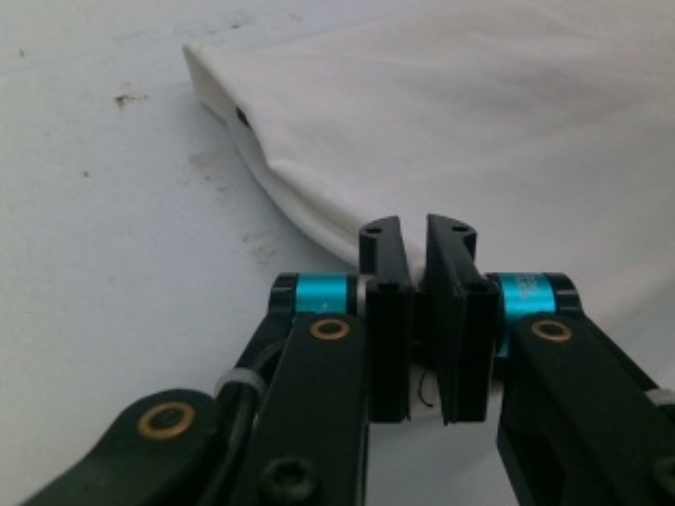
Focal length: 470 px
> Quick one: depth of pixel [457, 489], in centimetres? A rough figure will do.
12 centimetres
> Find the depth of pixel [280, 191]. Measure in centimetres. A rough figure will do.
17 centimetres
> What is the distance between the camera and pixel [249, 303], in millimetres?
150 millimetres
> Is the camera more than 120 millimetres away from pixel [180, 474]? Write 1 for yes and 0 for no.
0
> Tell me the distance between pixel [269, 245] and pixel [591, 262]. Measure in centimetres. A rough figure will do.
12 centimetres
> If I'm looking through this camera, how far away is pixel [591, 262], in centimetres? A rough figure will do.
17 centimetres
